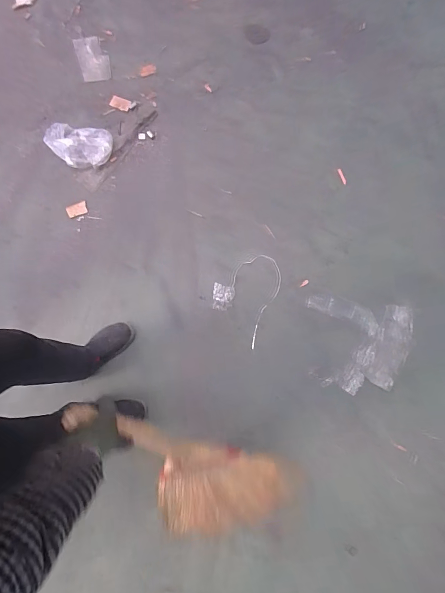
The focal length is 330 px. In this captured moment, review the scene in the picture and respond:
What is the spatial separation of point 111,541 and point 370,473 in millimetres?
846

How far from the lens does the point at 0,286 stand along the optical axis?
1165 mm

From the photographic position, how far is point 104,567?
995 mm

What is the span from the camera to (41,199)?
48.82 inches

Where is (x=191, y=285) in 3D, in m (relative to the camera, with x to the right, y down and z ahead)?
(-0.115, -0.042, 1.223)

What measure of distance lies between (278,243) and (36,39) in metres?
1.318

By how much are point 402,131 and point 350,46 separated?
0.443m

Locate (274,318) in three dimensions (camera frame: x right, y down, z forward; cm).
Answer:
(18.8, 8.0, 120.1)

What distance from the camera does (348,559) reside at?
101.1 cm

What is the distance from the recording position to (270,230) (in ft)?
4.113

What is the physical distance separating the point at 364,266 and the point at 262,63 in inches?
37.31

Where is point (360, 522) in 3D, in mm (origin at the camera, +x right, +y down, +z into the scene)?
(436, 712, 1038)

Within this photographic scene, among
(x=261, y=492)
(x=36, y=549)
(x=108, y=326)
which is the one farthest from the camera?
(x=108, y=326)

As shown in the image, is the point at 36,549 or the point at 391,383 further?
the point at 391,383

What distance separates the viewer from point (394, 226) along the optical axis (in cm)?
127.2

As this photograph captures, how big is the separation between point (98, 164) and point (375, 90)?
1187 mm

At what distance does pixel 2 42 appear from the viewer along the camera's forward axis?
4.545 feet

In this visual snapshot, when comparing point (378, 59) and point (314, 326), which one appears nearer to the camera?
point (314, 326)

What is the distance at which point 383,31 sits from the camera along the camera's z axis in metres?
1.443

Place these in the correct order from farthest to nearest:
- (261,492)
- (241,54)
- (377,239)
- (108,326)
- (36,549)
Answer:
(241,54) > (377,239) > (108,326) > (261,492) > (36,549)

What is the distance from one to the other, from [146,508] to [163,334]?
0.551m

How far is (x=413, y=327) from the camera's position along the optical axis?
1192mm
